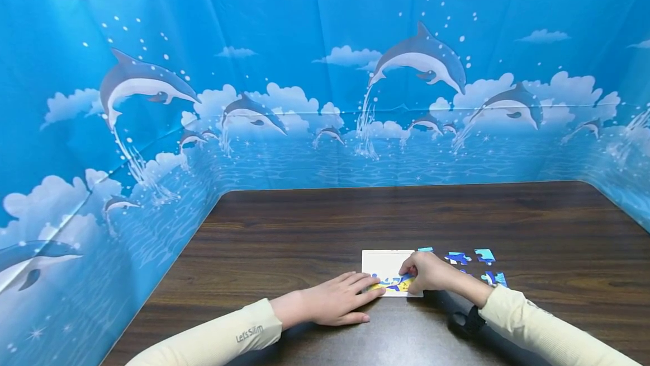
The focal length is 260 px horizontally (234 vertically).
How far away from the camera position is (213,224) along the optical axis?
700 mm

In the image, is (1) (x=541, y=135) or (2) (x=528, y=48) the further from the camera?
(1) (x=541, y=135)

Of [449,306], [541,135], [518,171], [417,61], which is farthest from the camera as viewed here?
[518,171]

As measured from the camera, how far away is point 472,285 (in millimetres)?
356

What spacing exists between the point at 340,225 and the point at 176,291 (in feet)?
1.20

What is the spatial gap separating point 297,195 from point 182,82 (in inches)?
15.91

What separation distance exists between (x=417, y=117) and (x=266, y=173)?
432 millimetres

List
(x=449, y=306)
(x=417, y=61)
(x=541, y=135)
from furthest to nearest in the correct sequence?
1. (x=541, y=135)
2. (x=417, y=61)
3. (x=449, y=306)

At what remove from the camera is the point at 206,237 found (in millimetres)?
666

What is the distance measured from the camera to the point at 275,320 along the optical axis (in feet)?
1.18

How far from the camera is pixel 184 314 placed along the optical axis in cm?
50.7

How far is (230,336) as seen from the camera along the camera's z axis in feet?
1.10

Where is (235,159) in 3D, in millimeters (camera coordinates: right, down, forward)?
(-243, -70, 747)

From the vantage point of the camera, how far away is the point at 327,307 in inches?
16.02

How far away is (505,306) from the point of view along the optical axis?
0.32 meters

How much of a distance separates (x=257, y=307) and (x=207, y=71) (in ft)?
1.75

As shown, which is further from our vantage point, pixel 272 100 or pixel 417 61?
pixel 272 100

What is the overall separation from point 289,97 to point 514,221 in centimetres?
59.2

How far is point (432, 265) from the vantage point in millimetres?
401

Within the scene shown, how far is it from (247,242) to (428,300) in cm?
40.9

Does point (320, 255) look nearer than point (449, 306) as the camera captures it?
No

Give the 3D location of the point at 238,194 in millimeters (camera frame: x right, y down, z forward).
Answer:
(-257, 38, 814)

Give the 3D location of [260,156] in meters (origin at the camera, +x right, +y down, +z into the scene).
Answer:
(-0.172, -0.079, 0.728)
